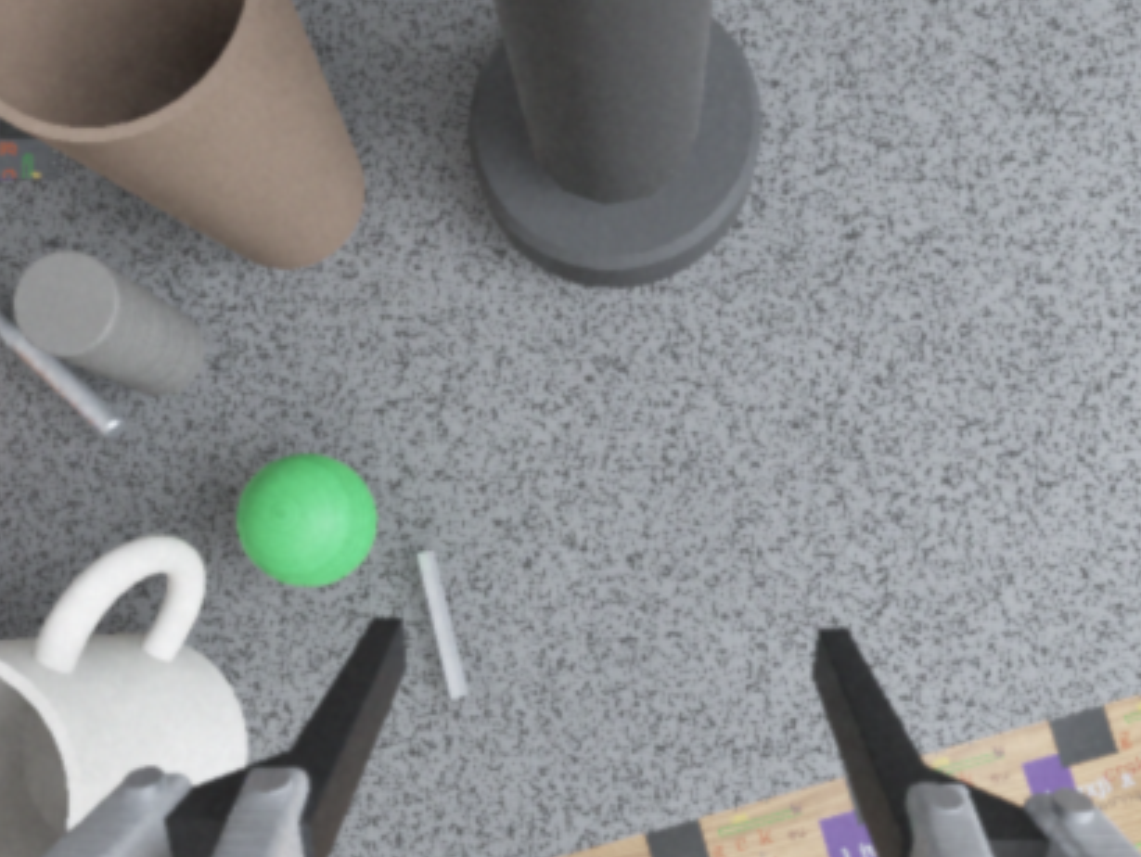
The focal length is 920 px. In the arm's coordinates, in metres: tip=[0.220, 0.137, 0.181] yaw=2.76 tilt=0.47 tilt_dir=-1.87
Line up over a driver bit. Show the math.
Driver bit: at (441, 624)
Going straight down, the gripper lands at: (629, 627)
Error right in the image ≈ -0.059 m
Error up in the image ≈ -0.001 m
Image right, in the arm's axes = (cos(yaw), sin(yaw)) = (cos(2.76), sin(2.76)) = (-0.928, 0.372)
Image up, in the arm's axes = (-sin(yaw), cos(yaw)) = (-0.372, -0.928)
Move = error right · image right + error up · image up = -0.059 · (-0.928, 0.372) + (-0.001) · (-0.372, -0.928) = (0.055, -0.021) m
New position = tip + move = (0.220, 0.137) + (0.055, -0.021) = (0.275, 0.116) m
Distance to move = √(0.055² + (-0.021)²) = 0.059 m
Already lined up (within 0.02 m)? 0.059 ≥ 0.02, so no
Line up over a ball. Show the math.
Ball: at (307, 518)
Going straight down, the gripper lands at: (629, 627)
Error right in the image ≈ -0.089 m
Error up in the image ≈ 0.029 m
Image right, in the arm's axes = (cos(yaw), sin(yaw)) = (cos(2.76), sin(2.76)) = (-0.928, 0.372)
Image up, in the arm's axes = (-sin(yaw), cos(yaw)) = (-0.372, -0.928)
Move = error right · image right + error up · image up = -0.089 · (-0.928, 0.372) + 0.029 · (-0.372, -0.928) = (0.072, -0.060) m
New position = tip + move = (0.220, 0.137) + (0.072, -0.060) = (0.292, 0.077) m
Distance to move = √(0.072² + (-0.060)²) = 0.094 m
Already lined up (within 0.02 m)? 0.094 ≥ 0.02, so no
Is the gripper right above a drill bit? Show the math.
Drill bit: at (34, 360)
Going straight down, the gripper lands at: (629, 627)
Error right in the image ≈ -0.192 m
Error up in the image ≈ 0.081 m
Image right, in the arm's axes = (cos(yaw), sin(yaw)) = (cos(2.76), sin(2.76)) = (-0.928, 0.372)
Image up, in the arm's axes = (-sin(yaw), cos(yaw)) = (-0.372, -0.928)
Move = error right · image right + error up · image up = -0.192 · (-0.928, 0.372) + 0.081 · (-0.372, -0.928) = (0.148, -0.147) m
New position = tip + move = (0.220, 0.137) + (0.148, -0.147) = (0.368, -0.010) m
Distance to move = √(0.148² + (-0.147)²) = 0.209 m
Lined up (within 0.02 m)? 0.209 ≥ 0.02, so no
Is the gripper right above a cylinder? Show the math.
Cylinder: at (107, 324)
Going straight down, the gripper lands at: (629, 627)
Error right in the image ≈ -0.143 m
Error up in the image ≈ 0.080 m
Image right, in the arm's axes = (cos(yaw), sin(yaw)) = (cos(2.76), sin(2.76)) = (-0.928, 0.372)
Image up, in the arm's axes = (-sin(yaw), cos(yaw)) = (-0.372, -0.928)
Move = error right · image right + error up · image up = -0.143 · (-0.928, 0.372) + 0.080 · (-0.372, -0.928) = (0.103, -0.127) m
New position = tip + move = (0.220, 0.137) + (0.103, -0.127) = (0.323, 0.010) m
Distance to move = √(0.103² + (-0.127)²) = 0.164 m
Lined up (within 0.02 m)? 0.164 ≥ 0.02, so no
